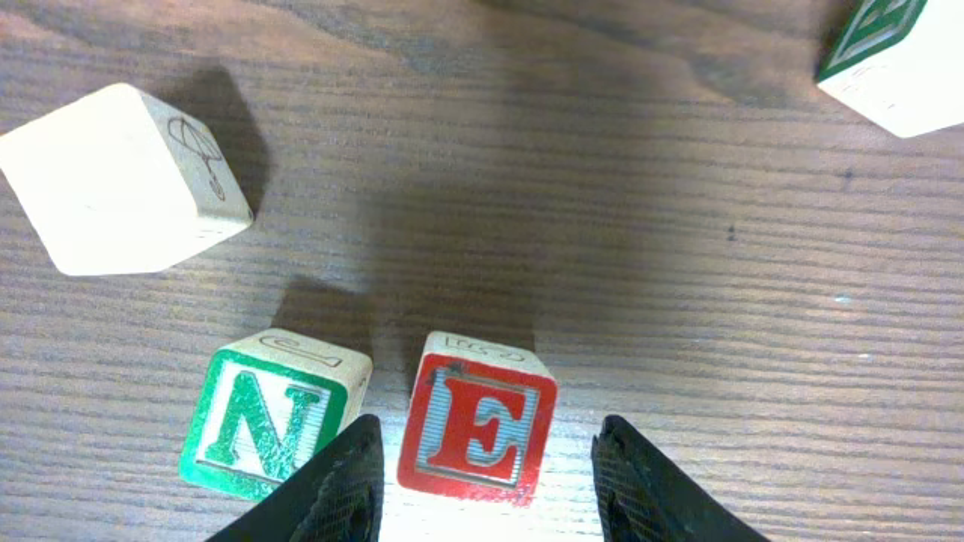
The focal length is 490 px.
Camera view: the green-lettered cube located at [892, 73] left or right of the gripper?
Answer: right
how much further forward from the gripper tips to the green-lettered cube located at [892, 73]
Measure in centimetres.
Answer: 6
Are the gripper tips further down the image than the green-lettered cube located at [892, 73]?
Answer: yes
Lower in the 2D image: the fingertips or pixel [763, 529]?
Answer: pixel [763, 529]
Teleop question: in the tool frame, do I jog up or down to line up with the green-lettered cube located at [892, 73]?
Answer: up
